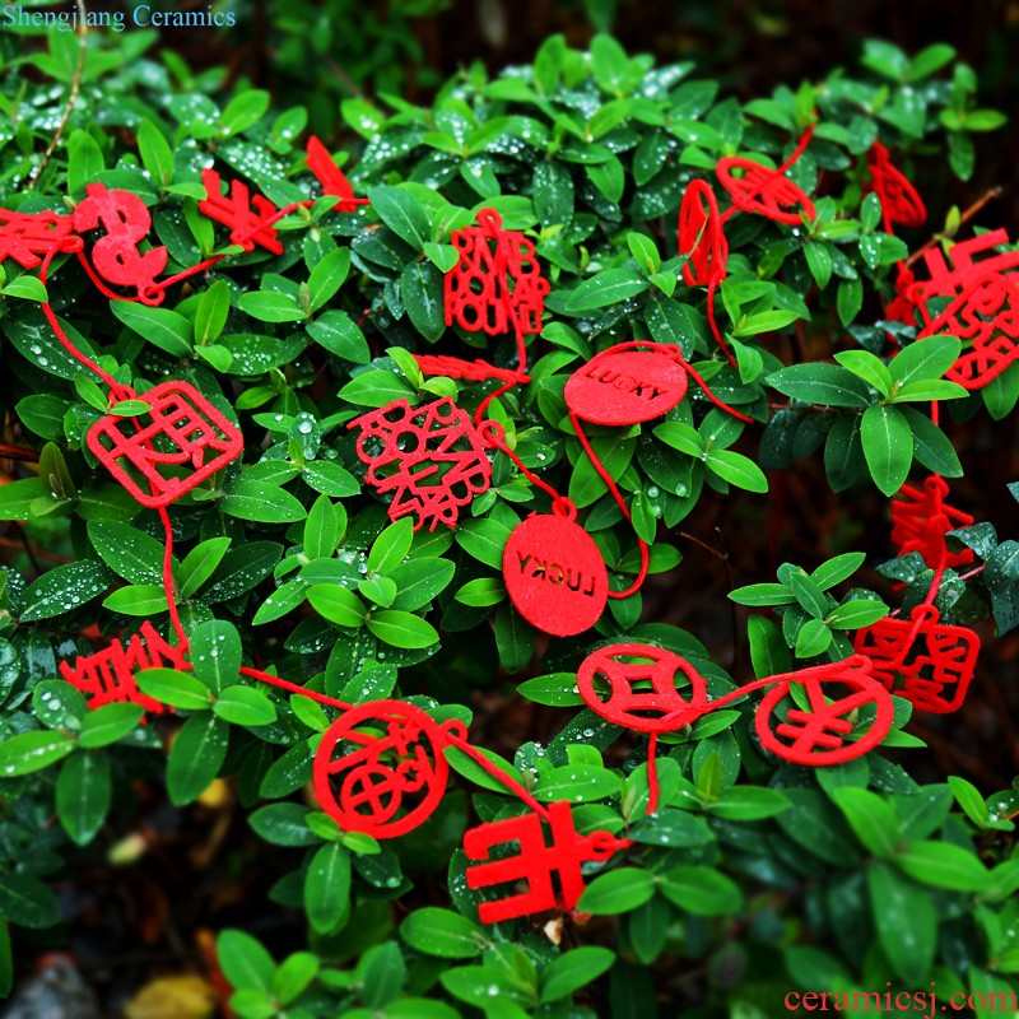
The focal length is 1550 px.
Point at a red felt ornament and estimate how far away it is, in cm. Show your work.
Pixel: (535, 861)
Endpoints: (468, 880), (628, 840)
Apparent size = √((628 - 468)² + (880 - 840)²) = 165 px
Actual size ≈ 5.2 cm
Distance from the camera = focal length · actual size / apparent size = 1550 · 5.2 / 165 = 48.8 cm
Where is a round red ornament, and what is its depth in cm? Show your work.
Pixel: (381, 768)
Endpoints: (335, 820), (428, 716)
Apparent size = √((428 - 335)² + (820 - 716)²) = 140 px
Actual size ≈ 4.5 cm
Distance from the camera = focal length · actual size / apparent size = 1550 · 4.5 / 140 = 49.8 cm
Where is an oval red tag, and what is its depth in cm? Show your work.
Pixel: (626, 387)
Endpoints: (564, 396), (685, 378)
Apparent size = √((685 - 564)² + (396 - 378)²) = 122 px
Actual size ≈ 4.4 cm
Distance from the camera = focal length · actual size / apparent size = 1550 · 4.4 / 122 = 55.9 cm
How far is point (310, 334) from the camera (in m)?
0.574
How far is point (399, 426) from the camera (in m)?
0.551
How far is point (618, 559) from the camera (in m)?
0.565
